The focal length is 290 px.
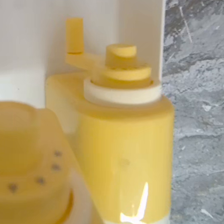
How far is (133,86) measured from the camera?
0.470 feet

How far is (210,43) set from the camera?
245 mm

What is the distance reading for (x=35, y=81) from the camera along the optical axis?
198 millimetres

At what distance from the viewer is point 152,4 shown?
0.180m

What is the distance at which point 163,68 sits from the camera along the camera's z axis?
0.237 metres

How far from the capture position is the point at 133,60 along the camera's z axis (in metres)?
0.148

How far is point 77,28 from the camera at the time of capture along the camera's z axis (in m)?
0.176

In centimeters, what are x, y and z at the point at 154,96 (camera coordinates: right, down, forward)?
(1.7, -0.7, 14.6)

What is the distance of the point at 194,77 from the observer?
249 millimetres

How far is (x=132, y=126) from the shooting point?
0.139 m
